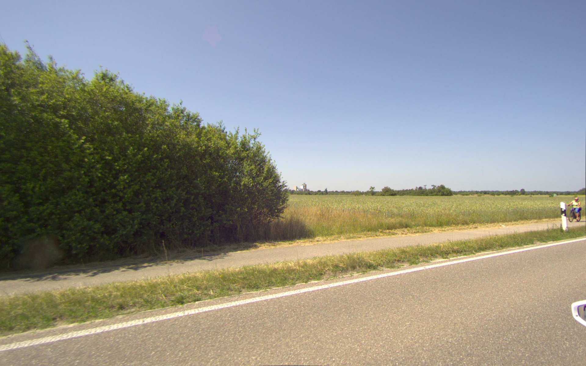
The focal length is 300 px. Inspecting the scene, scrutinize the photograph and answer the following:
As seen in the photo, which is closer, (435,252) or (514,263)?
(514,263)

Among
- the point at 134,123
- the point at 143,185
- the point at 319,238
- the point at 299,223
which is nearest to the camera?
the point at 143,185

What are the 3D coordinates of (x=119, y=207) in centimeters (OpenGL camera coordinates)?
(-499, -60, -854)

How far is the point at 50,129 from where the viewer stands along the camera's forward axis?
7.75 metres

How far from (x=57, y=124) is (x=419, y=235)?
43.3 feet

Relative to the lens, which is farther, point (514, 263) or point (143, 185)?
point (143, 185)

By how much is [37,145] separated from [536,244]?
13162 mm

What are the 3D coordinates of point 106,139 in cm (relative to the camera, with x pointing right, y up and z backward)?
(-566, 133, -900)

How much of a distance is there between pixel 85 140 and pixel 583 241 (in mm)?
14228

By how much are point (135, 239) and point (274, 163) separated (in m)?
5.74

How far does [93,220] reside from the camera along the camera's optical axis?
8.44 meters

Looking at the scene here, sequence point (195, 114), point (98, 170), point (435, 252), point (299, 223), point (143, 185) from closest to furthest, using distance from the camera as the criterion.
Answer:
point (435, 252)
point (98, 170)
point (143, 185)
point (195, 114)
point (299, 223)

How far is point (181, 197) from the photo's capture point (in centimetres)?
1002

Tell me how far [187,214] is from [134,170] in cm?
215

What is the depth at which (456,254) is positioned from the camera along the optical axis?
21.6 feet

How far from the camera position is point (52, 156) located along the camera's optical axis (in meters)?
8.23

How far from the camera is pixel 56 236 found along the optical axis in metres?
7.81

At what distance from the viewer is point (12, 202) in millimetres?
7163

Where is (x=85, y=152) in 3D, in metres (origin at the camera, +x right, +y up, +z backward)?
(-5.65, 0.86, -8.10)

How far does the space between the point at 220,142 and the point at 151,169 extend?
284cm

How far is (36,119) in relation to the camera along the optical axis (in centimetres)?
781

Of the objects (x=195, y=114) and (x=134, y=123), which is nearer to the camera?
(x=134, y=123)

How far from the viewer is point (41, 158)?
754cm
